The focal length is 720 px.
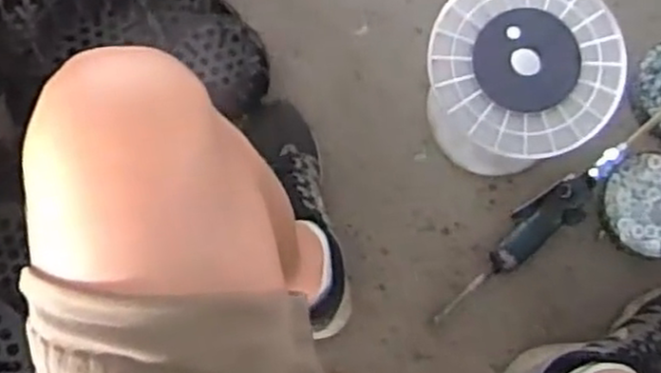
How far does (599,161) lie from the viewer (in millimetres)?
850

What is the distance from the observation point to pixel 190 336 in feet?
1.44

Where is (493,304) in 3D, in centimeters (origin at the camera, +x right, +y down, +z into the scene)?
(20.3, 14.3, 87.6)

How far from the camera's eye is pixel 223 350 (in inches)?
17.62

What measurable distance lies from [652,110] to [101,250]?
2.263 ft

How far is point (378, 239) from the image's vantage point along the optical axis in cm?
90.3

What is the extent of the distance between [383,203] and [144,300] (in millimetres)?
513

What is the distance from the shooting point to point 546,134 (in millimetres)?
685

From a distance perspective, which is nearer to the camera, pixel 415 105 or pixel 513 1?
pixel 513 1

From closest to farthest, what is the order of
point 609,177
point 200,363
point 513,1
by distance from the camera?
1. point 200,363
2. point 513,1
3. point 609,177

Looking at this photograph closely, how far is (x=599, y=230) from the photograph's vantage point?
0.87 meters

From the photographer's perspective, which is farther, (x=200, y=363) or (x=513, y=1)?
(x=513, y=1)

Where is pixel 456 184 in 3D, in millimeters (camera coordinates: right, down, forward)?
(161, -4, 895)

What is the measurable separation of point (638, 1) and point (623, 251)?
0.34 m

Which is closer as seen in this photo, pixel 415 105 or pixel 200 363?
pixel 200 363

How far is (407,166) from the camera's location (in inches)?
35.71

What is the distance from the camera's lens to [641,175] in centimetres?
86.7

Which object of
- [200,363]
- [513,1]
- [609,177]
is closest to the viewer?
[200,363]

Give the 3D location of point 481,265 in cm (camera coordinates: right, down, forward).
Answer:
(18.9, 9.6, 87.8)

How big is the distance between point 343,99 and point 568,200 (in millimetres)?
308

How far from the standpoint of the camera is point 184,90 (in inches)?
17.37

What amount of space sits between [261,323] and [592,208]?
54.3 centimetres

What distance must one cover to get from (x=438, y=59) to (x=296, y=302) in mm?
301
